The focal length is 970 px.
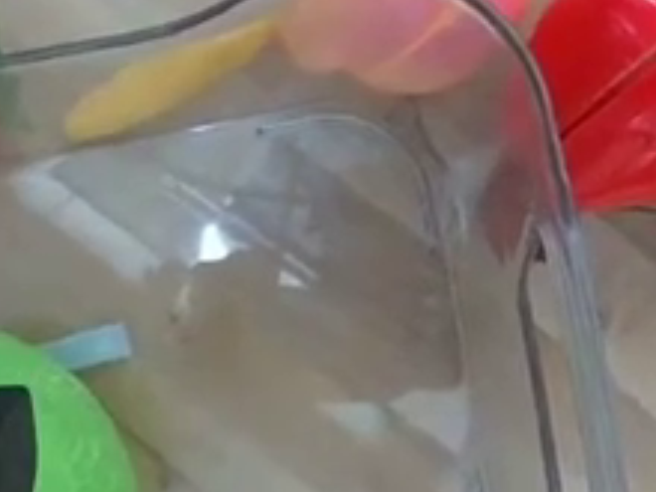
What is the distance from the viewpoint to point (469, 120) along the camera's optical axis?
256mm

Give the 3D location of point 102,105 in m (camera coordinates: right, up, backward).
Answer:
(-0.059, 0.036, -0.252)

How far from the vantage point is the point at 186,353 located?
26.1 cm

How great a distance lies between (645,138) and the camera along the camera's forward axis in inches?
8.26

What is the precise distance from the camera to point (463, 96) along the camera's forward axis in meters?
0.256

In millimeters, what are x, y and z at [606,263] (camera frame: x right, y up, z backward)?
(72, -5, -256)

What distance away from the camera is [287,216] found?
258 mm

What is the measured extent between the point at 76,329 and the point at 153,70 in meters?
0.073

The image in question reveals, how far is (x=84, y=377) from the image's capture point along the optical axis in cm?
26.2

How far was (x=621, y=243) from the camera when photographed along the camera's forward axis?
0.256 m

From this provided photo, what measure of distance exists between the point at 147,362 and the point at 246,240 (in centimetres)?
4.3

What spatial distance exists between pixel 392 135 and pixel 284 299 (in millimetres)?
52

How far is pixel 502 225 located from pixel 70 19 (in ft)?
0.418

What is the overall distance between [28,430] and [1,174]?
0.566 feet

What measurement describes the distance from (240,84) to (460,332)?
8.8 centimetres

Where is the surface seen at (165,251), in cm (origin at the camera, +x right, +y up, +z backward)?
(-4.4, -0.2, -26.0)

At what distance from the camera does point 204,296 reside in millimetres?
260

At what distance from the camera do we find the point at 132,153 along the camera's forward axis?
259 mm
